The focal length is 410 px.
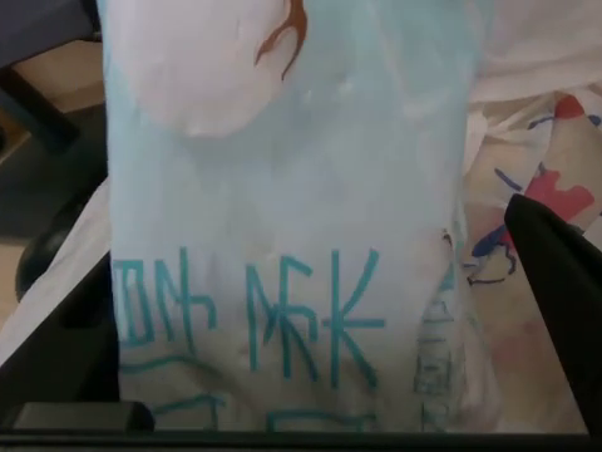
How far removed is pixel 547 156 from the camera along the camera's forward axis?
0.179 m

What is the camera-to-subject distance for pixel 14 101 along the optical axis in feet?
1.309

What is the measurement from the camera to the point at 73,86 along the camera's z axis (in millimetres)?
519

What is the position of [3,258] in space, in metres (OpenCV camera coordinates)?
(-0.255, 0.028, 0.367)

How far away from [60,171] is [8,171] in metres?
0.111

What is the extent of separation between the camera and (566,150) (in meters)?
0.175

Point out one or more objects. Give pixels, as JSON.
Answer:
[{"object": "packet", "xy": [297, 251]}]

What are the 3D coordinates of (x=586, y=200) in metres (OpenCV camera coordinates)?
(0.115, -0.010, 0.159)

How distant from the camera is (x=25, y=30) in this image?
247 mm

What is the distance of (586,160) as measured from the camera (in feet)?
0.552

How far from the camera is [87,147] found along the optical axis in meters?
0.417

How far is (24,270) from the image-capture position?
10.46 inches
